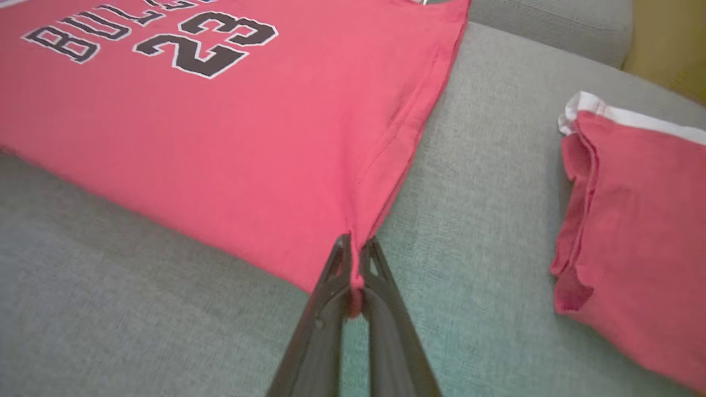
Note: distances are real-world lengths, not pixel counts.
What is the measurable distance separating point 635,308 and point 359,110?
7.10 inches

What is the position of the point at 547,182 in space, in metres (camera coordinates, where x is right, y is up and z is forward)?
(0.129, 0.025, 0.179)

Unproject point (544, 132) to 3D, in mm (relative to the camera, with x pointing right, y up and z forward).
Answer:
(141, 66, 198)

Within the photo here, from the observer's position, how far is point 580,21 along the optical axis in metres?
0.350

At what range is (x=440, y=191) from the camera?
16.9 cm

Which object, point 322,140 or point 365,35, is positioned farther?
point 365,35

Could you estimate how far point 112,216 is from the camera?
0.504ft

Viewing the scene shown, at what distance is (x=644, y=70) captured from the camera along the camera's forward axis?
0.366 m

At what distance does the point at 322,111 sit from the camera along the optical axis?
0.173m

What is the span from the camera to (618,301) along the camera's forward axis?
12.7cm

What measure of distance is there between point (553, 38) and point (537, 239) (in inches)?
14.68

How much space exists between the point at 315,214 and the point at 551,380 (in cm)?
14.8

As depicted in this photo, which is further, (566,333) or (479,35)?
(479,35)

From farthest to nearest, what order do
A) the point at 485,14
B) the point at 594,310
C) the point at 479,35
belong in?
the point at 485,14
the point at 479,35
the point at 594,310

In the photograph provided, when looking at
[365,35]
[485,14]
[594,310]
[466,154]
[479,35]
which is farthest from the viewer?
[485,14]

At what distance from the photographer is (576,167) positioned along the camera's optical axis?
0.159m

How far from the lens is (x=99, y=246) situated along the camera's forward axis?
148mm

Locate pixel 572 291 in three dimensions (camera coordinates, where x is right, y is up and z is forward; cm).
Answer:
(11.3, -3.7, 13.8)

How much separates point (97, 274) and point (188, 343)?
6.6 centimetres

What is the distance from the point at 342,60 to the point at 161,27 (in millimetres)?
145

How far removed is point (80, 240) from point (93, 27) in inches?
6.74

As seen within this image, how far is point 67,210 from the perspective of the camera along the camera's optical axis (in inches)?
6.07

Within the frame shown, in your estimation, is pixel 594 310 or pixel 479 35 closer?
pixel 594 310
